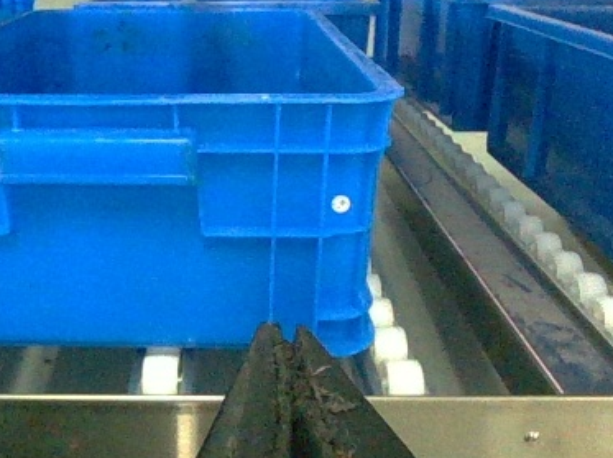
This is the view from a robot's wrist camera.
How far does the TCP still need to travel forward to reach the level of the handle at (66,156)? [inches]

around 9.0in

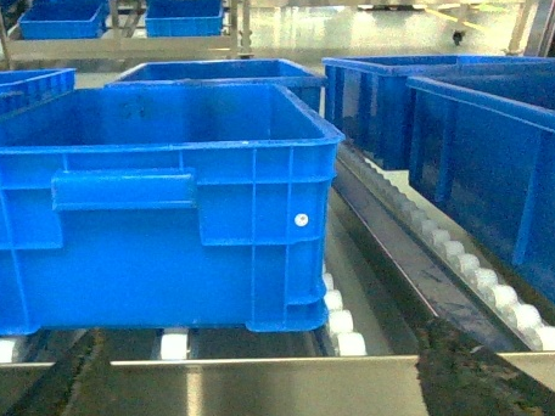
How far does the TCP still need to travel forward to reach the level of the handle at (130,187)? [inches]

around 9.4in

